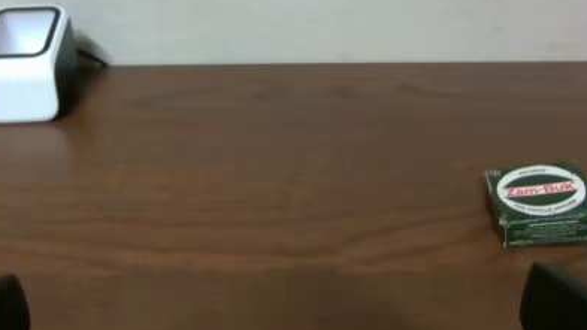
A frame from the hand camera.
Is the dark green Zam-Buk box @ column 547, row 208 leftwards compared to the claw? Reply YES or NO. NO
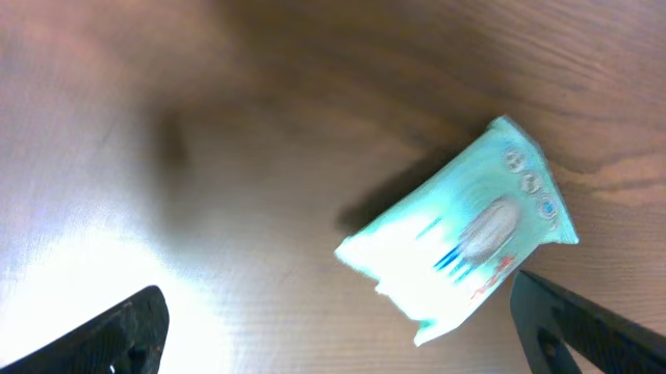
Is the green packet @ column 447, row 243 leftwards compared to the claw? Reply YES or NO. NO
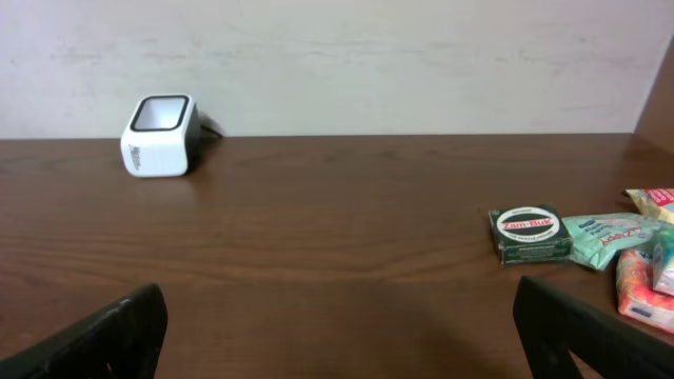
Is the packet @ column 605, row 233 leftwards compared to the claw? Reply YES or NO. NO
